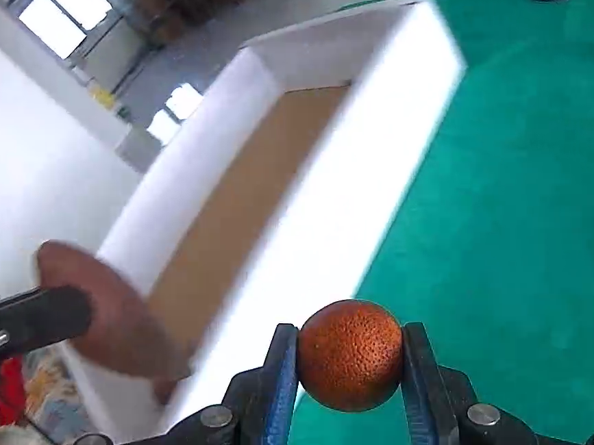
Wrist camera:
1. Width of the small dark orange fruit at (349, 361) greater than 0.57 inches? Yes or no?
Yes.
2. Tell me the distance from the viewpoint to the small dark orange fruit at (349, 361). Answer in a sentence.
In this image, the depth of the small dark orange fruit at (349, 361) is roughly 9.9 centimetres.
